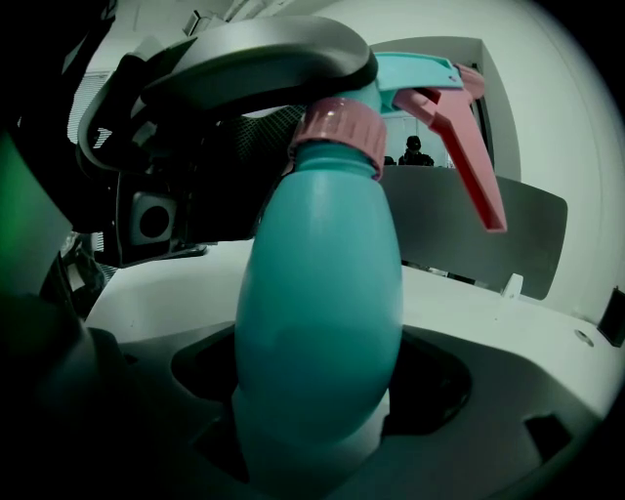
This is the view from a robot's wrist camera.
The point at 194,299: more than 300 millimetres from the lens or not?
no

From the point at 222,276, how far is the point at 323,245 (millimeters)? Digits only.
256

What's the spatial distance between the point at 407,194 and the point at 241,261 (millimeters)? Digits only.
415

How far apart are the point at 221,246 and the point at 230,318 in real space, point to point (millimeters)? Digits only.
340

Estimate the camera's range to the point at 407,194. Report lengths in millimeters. Digits only.
300

